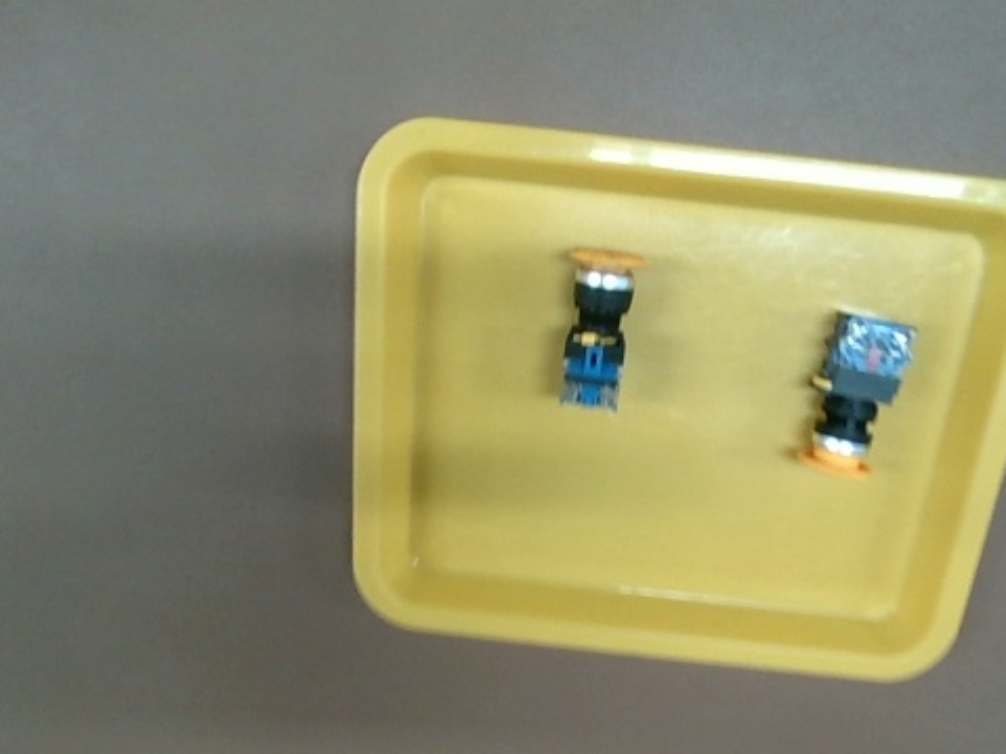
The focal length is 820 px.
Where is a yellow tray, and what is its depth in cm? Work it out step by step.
Position in the image: (660, 528)
Endpoints: (662, 657), (718, 149)
Apparent span = sqrt((718 - 662)^2 + (657 - 149)^2) = 511 px
Real span ≈ 26.3 cm
Depth = focal length * real span / apparent span = 820 * 26.3 / 511 = 42.2 cm
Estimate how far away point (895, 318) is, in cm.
41.3
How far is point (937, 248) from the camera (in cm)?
40.1
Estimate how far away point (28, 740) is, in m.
0.523
